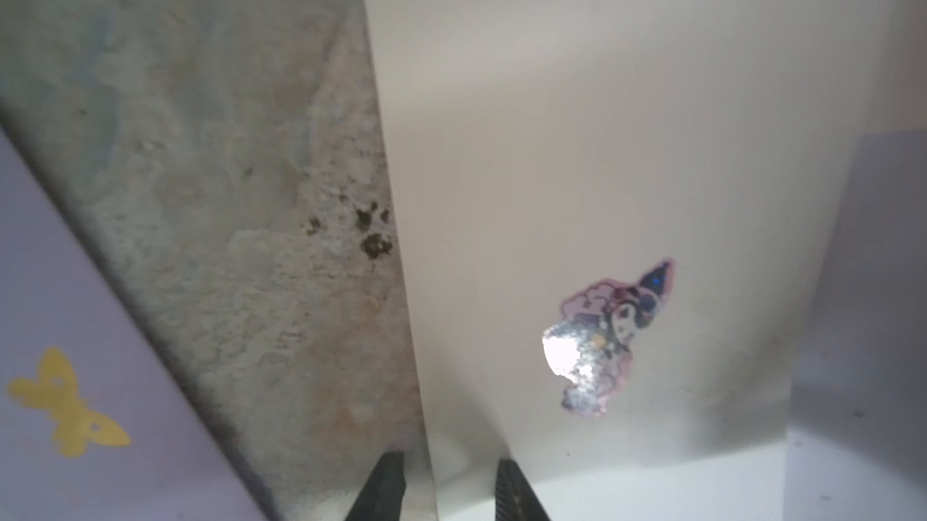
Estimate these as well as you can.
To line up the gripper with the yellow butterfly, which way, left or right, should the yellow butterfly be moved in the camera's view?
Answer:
right
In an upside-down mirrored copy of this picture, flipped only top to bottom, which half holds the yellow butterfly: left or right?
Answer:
left
